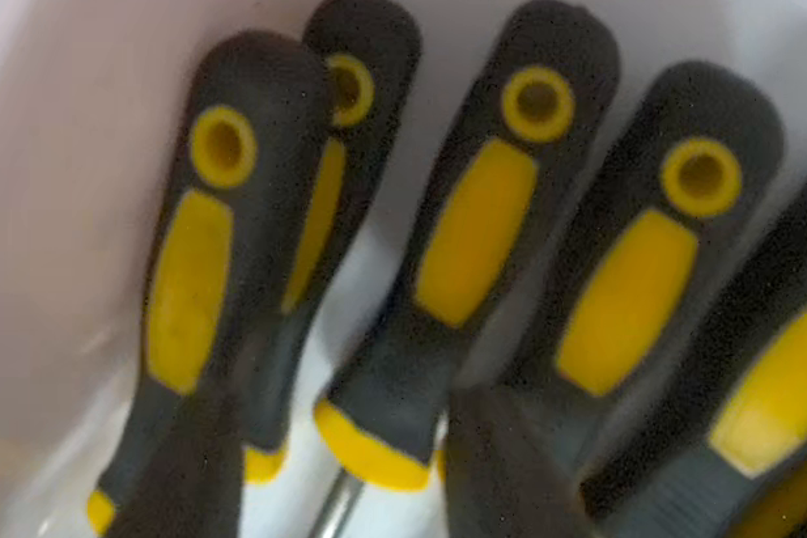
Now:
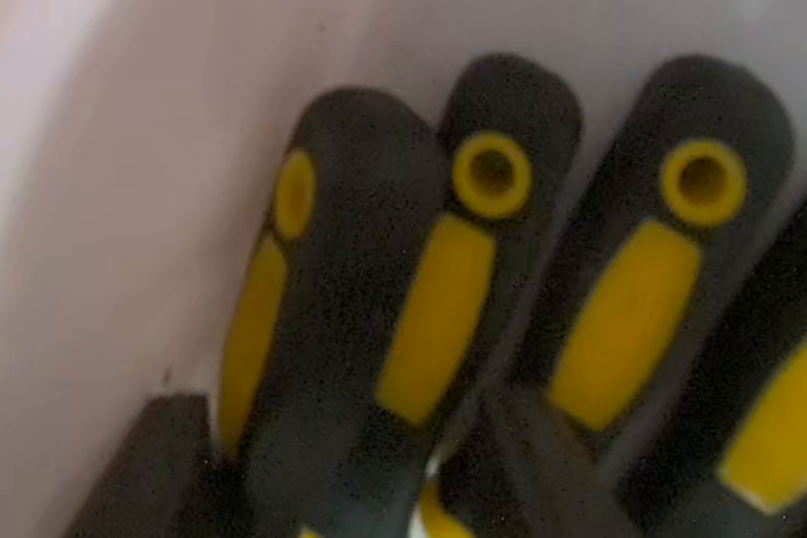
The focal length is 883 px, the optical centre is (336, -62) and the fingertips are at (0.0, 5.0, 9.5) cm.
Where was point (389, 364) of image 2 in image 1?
[290, 277]
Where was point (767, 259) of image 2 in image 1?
[600, 174]
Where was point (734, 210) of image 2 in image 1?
[563, 128]
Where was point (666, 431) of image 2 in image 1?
[524, 339]
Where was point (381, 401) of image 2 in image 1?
[282, 308]
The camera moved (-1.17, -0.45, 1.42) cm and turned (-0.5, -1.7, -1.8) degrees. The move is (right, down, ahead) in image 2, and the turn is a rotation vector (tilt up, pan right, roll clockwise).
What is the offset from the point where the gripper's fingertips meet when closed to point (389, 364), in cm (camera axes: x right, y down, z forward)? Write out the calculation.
In image 1: (290, 277)
Lens distortion: small
With the camera's turn undone = (290, 277) rotated by (0.5, 1.7, 1.8) degrees = (306, 267)
Disparity in y = 267 - 364 = -97 px
Pixels from centre = 267 - (-62) = 329 px
Depth = (focal length * move down - pixels from centre * move ahead) / disparity = (883 * (-0.45) - 329 * 1.42) / (-97) = (-397.35 - 467.18) / (-97) = -864.53 / (-97) = 8.9 cm
Right of the camera ~ 0.5 cm
Down from the camera ~ 4.0 cm
From the fingertips = (right, down, depth) - fingertips = (0.5, 4.0, 8.9) - (0.0, 5.0, 9.5) = (0.5, -1.0, -0.6) cm
Between the fingers? maybe
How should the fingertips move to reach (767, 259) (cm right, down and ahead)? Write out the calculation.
In image 1: (600, 174)
Lens distortion: small
With the camera's turn undone = (600, 174) rotated by (0.5, 1.7, 1.8) degrees = (621, 177)
Disparity in x = 621 - 767 = -146 px
Pixels from centre = 621 - 336 = 285 px
Depth = (focal length * move right - pixels from centre * move ahead) / disparity = (883 * (-1.17) - 285 * 1.42) / (-146) = (-1033.11 - 404.7) / (-146) = -1437.81 / (-146) = 9.8 cm
Right of the camera ~ 4.8 cm
Down from the camera ~ 3.4 cm
From the fingertips = (right, down, depth) - fingertips = (4.8, 3.4, 9.8) - (0.0, 5.0, 9.5) = (4.8, -1.6, 0.3) cm
Between the fingers? maybe
